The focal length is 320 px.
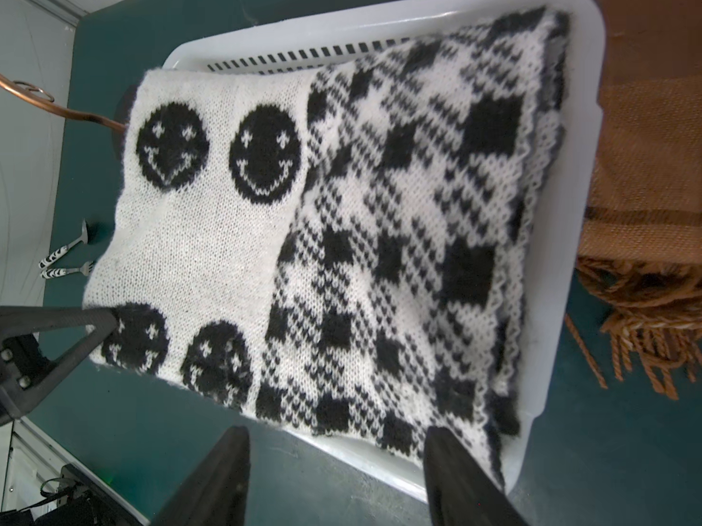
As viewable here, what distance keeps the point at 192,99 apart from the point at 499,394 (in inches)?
10.62

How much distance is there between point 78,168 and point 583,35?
723 mm

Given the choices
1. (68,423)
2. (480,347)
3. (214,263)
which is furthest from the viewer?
(68,423)

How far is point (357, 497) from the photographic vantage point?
29.8 centimetres

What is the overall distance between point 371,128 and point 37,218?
720mm

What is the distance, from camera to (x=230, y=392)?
20.7cm

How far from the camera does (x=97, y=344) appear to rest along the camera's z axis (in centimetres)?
22.9

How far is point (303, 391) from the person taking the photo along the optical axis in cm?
19.0

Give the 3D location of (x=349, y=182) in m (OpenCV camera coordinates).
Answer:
(-0.002, -0.042, 0.183)

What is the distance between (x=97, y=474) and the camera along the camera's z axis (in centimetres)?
45.2

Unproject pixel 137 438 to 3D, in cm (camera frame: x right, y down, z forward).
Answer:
(-30.3, 23.2, 42.3)

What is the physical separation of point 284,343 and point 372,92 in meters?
0.145

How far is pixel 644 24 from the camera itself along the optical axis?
8.81 inches

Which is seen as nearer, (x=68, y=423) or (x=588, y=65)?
(x=588, y=65)

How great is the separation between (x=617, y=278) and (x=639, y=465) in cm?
11.7

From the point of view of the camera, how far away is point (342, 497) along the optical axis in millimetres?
303

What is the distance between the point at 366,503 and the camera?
295 millimetres

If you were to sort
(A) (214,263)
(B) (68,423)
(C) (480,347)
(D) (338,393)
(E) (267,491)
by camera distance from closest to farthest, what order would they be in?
(C) (480,347) < (D) (338,393) < (A) (214,263) < (E) (267,491) < (B) (68,423)

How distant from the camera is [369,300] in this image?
17.3 cm

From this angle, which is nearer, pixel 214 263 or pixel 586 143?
pixel 586 143

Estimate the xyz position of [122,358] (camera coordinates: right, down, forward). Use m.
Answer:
(-0.179, 0.070, 0.234)

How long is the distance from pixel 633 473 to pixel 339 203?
25.8 cm
